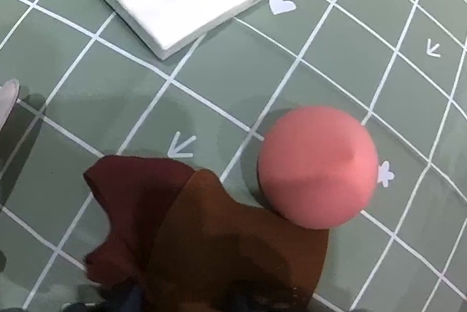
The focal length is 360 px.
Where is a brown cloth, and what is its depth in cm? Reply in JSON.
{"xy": [213, 245], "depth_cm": 15.6}
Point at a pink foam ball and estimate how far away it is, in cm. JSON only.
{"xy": [317, 162], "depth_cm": 12.6}
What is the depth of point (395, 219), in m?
0.166
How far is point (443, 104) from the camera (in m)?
0.168
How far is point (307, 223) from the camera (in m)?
0.142
